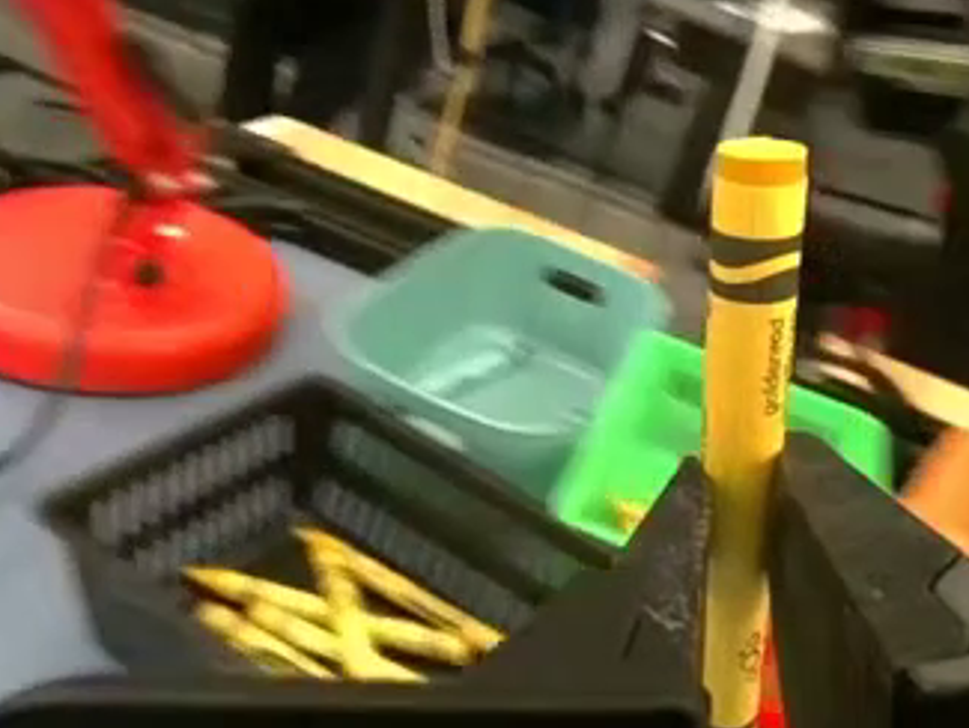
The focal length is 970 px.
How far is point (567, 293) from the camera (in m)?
0.489
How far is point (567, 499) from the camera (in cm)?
32.1
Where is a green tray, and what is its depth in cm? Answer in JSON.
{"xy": [654, 374], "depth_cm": 43.7}
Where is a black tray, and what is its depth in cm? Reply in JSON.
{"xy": [311, 457], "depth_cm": 34.6}
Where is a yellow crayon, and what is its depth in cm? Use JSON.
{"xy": [761, 186], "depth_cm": 8.9}
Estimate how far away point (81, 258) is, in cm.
41.0
